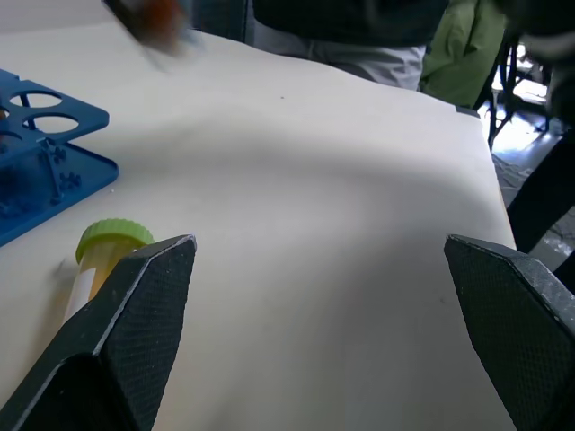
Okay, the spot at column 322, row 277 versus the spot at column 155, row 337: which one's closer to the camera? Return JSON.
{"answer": "spot at column 155, row 337"}

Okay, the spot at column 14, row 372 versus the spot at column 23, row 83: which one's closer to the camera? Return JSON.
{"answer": "spot at column 14, row 372"}

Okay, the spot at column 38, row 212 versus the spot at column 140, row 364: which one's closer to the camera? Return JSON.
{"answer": "spot at column 140, row 364"}

